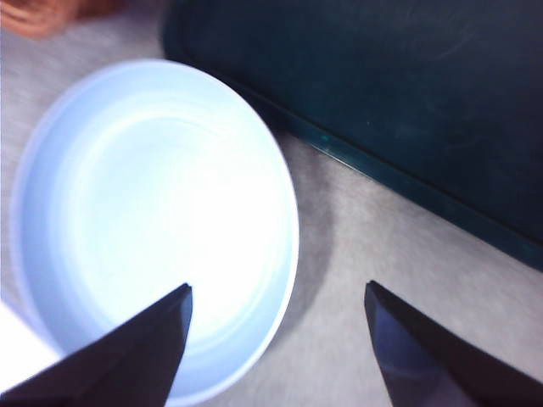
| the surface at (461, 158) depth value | 7.4 inches |
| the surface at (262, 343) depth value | 7.8 inches |
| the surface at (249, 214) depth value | 9.0 inches |
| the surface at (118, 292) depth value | 10.4 inches |
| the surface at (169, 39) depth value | 9.6 inches |
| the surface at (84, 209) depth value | 10.7 inches |
